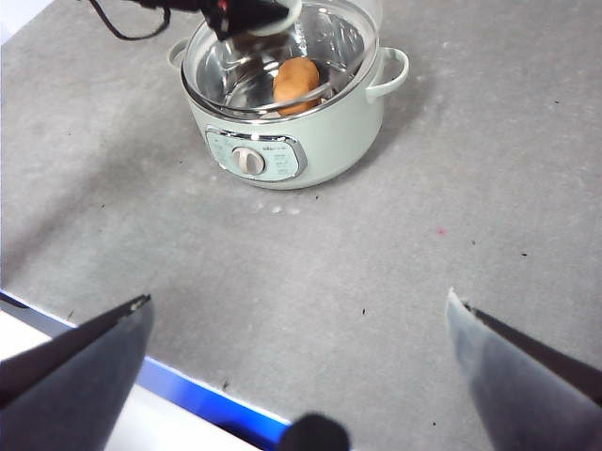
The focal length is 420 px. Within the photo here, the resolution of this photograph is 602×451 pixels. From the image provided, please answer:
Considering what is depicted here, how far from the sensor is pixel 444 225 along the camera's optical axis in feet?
1.641

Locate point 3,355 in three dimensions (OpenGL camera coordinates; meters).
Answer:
(-0.354, -0.153, -0.490)

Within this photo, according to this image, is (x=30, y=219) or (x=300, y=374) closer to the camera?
(x=300, y=374)

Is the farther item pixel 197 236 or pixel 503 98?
pixel 503 98

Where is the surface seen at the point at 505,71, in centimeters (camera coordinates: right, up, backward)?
(28.5, 22.1, -61.8)

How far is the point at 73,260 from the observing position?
0.548m

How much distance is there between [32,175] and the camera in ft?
2.108

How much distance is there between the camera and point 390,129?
593 mm

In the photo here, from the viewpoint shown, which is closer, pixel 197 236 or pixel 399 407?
pixel 399 407

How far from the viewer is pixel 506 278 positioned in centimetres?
45.5

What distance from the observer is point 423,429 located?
0.391 meters

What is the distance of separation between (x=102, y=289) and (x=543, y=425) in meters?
0.525

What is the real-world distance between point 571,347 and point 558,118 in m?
0.306

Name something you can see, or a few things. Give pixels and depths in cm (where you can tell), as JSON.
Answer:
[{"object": "pot", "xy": [310, 149], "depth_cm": 47.8}, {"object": "blue strip", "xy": [187, 394]}, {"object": "orange-brown potato", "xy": [296, 82], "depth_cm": 52.0}]

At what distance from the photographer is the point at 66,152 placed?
658 millimetres

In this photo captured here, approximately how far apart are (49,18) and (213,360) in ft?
2.763

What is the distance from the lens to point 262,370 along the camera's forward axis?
17.34 inches

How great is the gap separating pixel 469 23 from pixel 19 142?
2.468 feet
